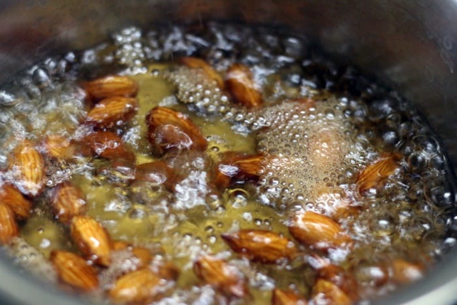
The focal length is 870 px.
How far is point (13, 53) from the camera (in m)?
0.304
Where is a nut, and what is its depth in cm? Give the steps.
Location: (261, 245)
Opposite edges: (222, 237), (296, 251)
Apparent size = √((296 - 222)² + (251 - 237)²) = 75 px
Physical size ≈ 2.3 cm
Distance from the camera = focal length × physical size / apparent size = 870 × 2.3 / 75 = 26.7 cm
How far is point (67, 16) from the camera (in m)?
0.311
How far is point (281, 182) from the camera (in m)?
0.284
